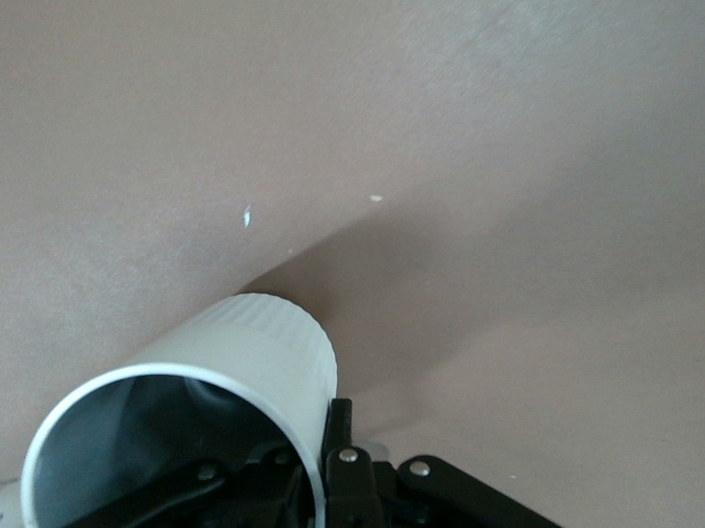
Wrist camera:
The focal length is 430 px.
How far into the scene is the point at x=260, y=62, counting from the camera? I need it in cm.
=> Looks like 19.0 centimetres.
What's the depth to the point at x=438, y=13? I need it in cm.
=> The camera is 18.1 centimetres from the point at x=438, y=13.
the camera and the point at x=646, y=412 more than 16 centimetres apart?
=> Yes.
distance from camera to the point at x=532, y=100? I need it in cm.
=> The camera is 18.8 centimetres from the point at x=532, y=100.
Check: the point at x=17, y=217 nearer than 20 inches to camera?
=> Yes.
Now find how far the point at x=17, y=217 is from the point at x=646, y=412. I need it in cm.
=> 33.7 centimetres or so.
